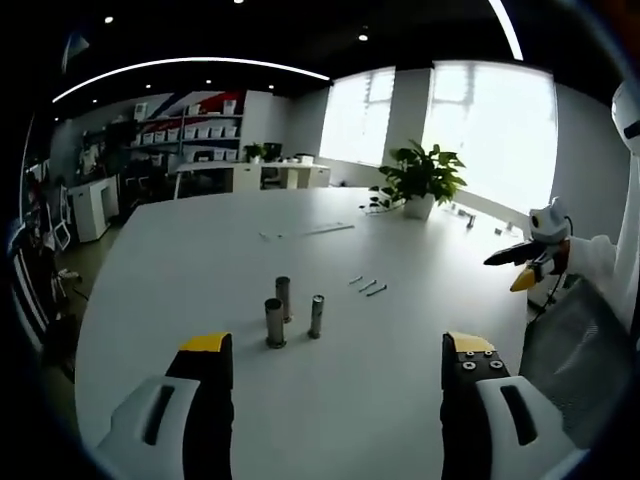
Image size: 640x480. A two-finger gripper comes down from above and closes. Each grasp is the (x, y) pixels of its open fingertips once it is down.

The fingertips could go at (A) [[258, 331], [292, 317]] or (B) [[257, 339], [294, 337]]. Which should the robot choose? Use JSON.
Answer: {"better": "A", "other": "misses"}

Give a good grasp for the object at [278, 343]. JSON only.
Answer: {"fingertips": [[257, 323], [292, 322]]}

